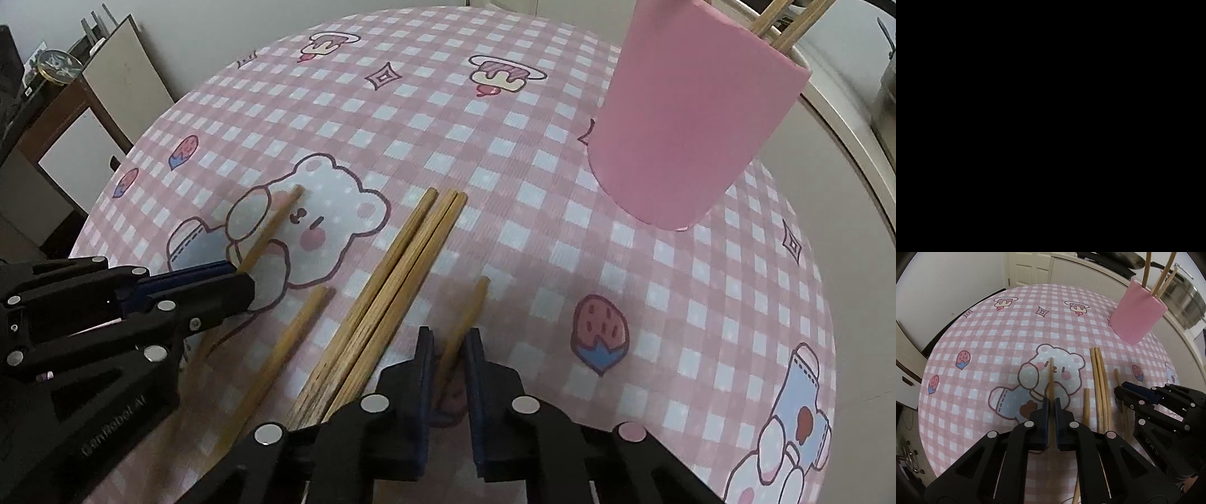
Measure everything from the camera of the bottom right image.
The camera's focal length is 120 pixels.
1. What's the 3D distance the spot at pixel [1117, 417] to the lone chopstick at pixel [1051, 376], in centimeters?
10 cm
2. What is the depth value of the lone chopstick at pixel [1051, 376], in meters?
0.14 m
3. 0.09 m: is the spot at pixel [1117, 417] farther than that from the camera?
yes
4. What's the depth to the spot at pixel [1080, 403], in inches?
5 in
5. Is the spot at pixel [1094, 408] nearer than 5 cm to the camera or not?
no
